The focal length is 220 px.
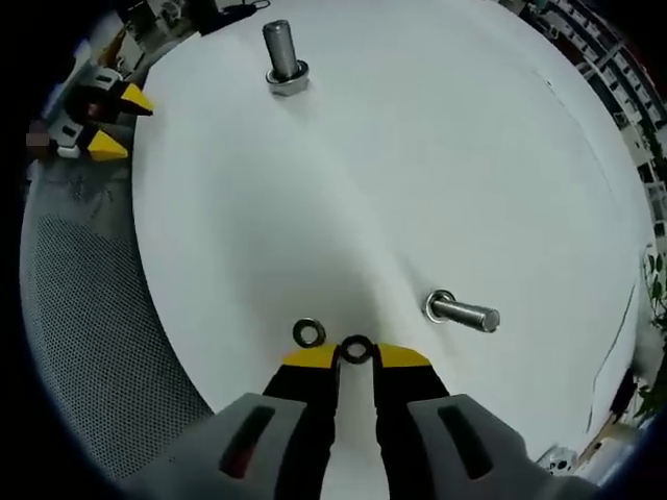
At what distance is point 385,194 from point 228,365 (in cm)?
15.8

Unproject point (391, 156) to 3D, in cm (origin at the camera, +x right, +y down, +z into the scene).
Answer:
(3.1, -6.3, 14.0)

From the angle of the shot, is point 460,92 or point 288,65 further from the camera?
point 460,92

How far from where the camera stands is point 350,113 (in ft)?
0.477

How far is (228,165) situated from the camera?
141mm

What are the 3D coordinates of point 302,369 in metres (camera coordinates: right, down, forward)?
(-0.017, 0.046, 0.074)

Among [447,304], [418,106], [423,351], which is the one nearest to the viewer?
[447,304]

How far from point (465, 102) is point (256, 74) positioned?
0.205 m

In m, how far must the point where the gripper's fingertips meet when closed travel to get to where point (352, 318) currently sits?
0.016

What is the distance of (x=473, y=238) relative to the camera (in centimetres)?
13.2

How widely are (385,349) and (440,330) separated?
4.8 cm

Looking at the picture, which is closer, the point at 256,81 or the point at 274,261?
the point at 274,261

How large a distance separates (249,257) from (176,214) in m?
0.081

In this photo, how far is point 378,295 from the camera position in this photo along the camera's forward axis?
0.128 m

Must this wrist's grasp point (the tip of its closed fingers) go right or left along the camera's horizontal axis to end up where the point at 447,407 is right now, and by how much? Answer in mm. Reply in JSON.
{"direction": "right", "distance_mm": 23}

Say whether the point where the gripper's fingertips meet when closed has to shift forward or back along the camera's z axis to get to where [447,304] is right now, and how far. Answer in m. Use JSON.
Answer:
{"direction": "back", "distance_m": 0.026}

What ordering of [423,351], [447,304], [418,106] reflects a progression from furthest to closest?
[418,106] > [423,351] > [447,304]

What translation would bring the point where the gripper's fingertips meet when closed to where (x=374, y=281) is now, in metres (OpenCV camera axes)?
(0.006, -0.036, 0.002)

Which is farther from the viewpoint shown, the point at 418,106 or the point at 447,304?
the point at 418,106

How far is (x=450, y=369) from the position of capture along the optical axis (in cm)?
12.1

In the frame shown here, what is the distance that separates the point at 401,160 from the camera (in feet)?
0.458

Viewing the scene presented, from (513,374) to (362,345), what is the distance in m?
0.135

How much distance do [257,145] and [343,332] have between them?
0.473 ft

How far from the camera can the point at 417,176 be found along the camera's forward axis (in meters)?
0.138

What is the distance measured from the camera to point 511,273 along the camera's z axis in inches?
5.07

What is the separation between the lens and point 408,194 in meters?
0.136

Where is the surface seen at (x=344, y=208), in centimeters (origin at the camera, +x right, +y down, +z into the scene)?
(-0.1, -2.5, 13.5)
